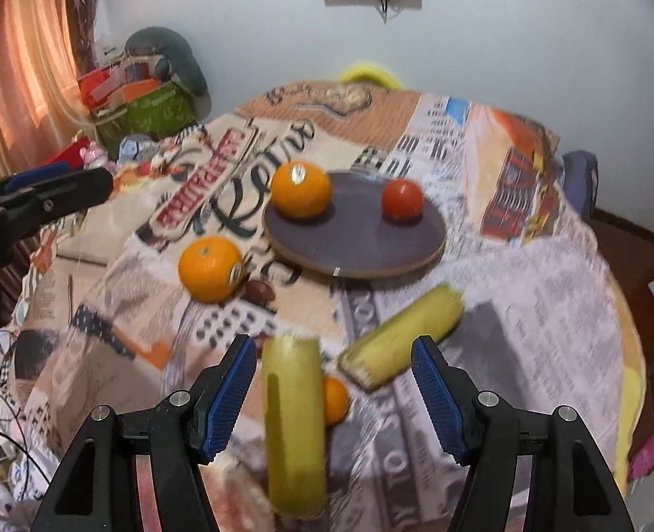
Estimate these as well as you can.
1. Tell me how far into the scene the spot at pixel (386, 189) sits, measured from the camera. Round it.
30 cm.
2. Tell me how far into the scene the spot at pixel (220, 272) sits, measured from the camera. Round it.
24 cm.
3. Tell me how far into the scene the spot at pixel (186, 279) sits, measured from the camera. Round it.
24 cm.
4. Tell me how far into the scene the spot at pixel (452, 504) sits, measured from the camera. Round it.
13 cm.
